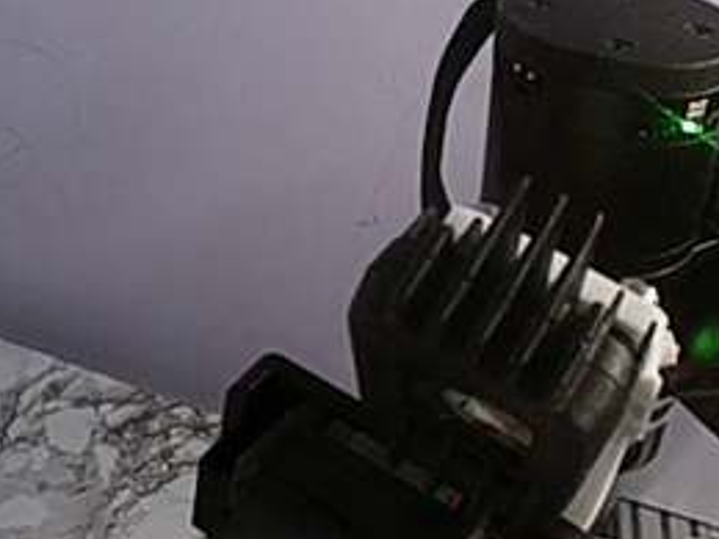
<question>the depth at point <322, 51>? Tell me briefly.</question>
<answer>The camera sees point <322, 51> at a depth of 65.8cm.</answer>
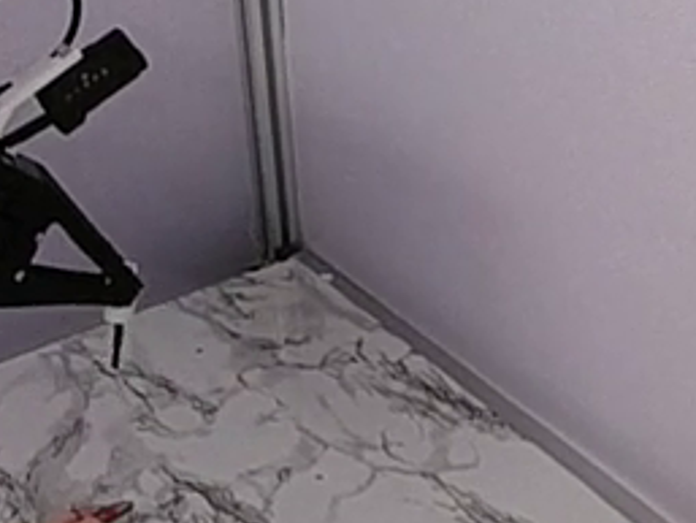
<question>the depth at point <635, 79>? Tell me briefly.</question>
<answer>The camera sees point <635, 79> at a depth of 48.9cm.</answer>
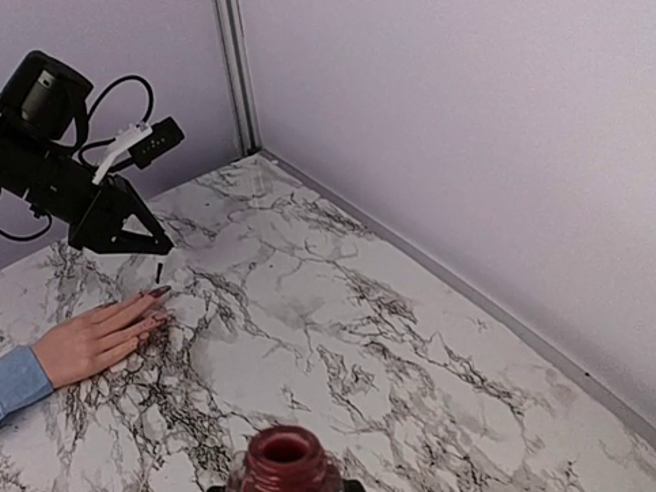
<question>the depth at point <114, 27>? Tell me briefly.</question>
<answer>The camera sees point <114, 27> at a depth of 59.7cm.</answer>
